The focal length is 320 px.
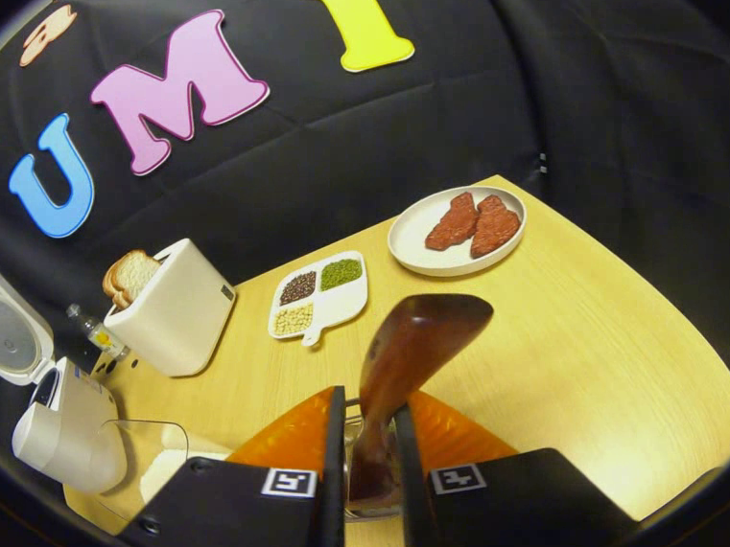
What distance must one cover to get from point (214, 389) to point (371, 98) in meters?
0.623

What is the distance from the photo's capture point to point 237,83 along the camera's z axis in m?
0.437

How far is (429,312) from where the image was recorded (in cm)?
8.2

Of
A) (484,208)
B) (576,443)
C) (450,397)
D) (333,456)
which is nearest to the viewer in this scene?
(333,456)

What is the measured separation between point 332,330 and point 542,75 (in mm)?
708

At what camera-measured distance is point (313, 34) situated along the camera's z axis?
399 millimetres

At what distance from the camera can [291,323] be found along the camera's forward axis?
1.312 ft

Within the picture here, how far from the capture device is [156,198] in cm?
54.4

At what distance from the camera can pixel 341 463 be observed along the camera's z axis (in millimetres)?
82

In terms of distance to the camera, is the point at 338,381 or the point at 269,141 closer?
the point at 338,381

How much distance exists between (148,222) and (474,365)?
71.2cm

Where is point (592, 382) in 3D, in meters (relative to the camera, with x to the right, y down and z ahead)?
(0.181, 0.104, 0.182)

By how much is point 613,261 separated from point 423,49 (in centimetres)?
54.5

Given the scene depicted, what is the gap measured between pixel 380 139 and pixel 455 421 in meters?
0.575

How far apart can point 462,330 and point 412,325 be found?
1.5cm

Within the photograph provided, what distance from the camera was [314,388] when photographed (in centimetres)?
31.2

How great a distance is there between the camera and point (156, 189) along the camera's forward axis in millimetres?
532

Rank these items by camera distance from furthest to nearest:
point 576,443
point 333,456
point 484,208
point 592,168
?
point 592,168
point 484,208
point 576,443
point 333,456

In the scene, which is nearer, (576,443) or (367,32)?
(576,443)

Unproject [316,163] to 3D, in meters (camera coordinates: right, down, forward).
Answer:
(-0.096, -0.243, 0.559)

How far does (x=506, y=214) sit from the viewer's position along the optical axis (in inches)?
14.26

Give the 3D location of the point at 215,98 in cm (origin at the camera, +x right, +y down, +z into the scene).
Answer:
(-28.9, -37.6, 44.5)

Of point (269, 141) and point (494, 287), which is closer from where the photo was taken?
point (494, 287)
